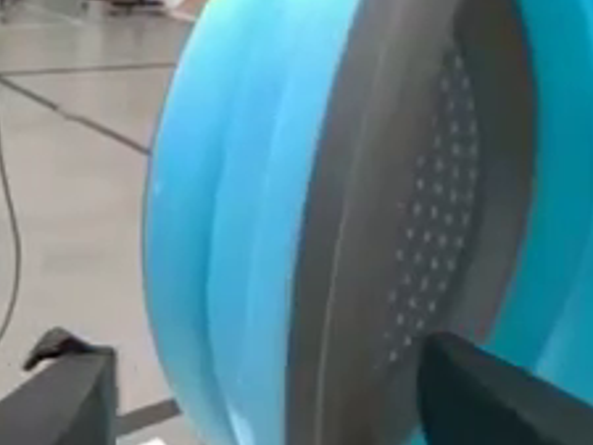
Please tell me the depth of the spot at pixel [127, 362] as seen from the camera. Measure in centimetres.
Roughly 232.0 cm
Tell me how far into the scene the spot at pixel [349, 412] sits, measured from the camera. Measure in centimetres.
Roughly 10.0 cm
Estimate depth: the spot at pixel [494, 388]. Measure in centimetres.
Roughly 9.1 cm
